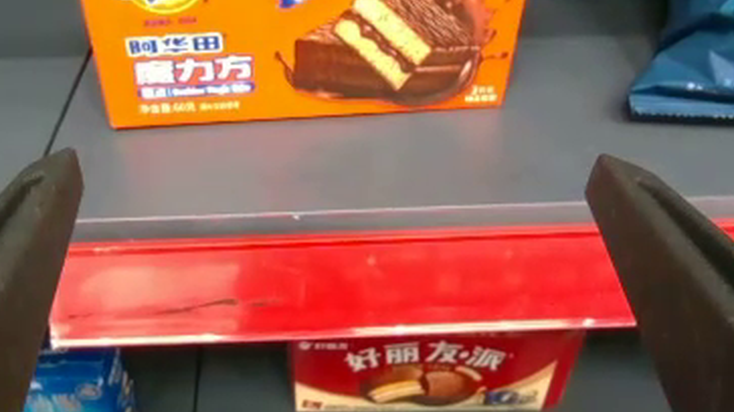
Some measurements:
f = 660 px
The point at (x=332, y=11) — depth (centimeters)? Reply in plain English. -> Roughly 26.5cm.
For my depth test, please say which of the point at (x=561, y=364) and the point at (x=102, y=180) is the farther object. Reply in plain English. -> Looks like the point at (x=561, y=364).
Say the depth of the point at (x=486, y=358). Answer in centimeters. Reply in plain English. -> Somewhere near 62.1cm.
